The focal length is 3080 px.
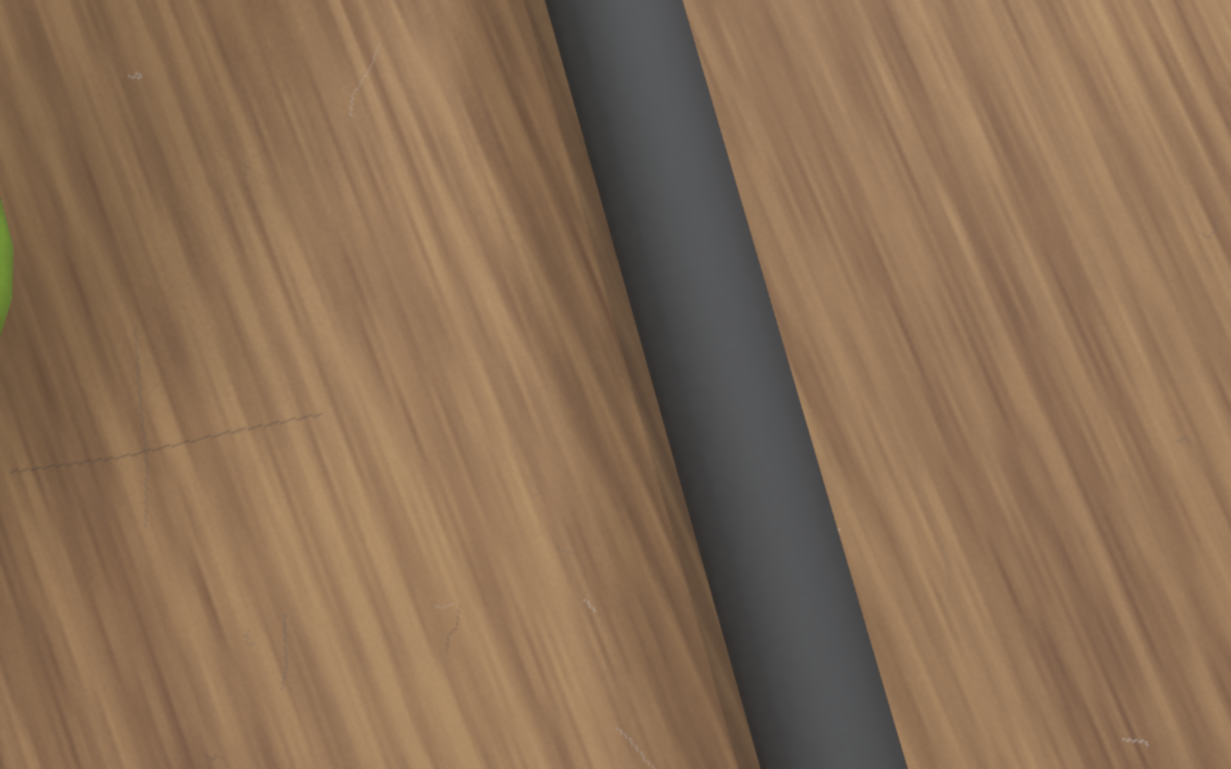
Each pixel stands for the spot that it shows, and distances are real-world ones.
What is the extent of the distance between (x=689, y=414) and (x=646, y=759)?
0.06m

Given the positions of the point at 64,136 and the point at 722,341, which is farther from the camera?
the point at 64,136

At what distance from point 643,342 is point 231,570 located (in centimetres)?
8.6

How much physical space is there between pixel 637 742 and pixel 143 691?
0.09 m

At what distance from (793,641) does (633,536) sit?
0.04 meters

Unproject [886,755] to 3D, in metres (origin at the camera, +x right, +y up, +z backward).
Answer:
(0.047, -0.064, -0.532)

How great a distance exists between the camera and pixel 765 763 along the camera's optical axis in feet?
1.76

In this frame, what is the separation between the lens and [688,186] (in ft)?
1.82

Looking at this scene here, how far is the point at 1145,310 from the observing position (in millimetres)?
577

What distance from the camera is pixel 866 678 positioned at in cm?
53.6

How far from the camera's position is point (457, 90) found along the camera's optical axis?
587mm

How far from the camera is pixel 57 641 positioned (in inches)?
21.96

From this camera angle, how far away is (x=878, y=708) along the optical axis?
0.54 metres

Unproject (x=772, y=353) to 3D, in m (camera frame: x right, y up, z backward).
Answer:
(0.028, 0.006, -0.552)

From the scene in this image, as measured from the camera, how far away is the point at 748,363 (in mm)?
548

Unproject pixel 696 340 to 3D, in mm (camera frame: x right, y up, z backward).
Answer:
(14, 8, -549)

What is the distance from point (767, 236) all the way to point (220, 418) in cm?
10.8

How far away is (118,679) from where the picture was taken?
556 mm

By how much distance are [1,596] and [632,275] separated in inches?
5.06
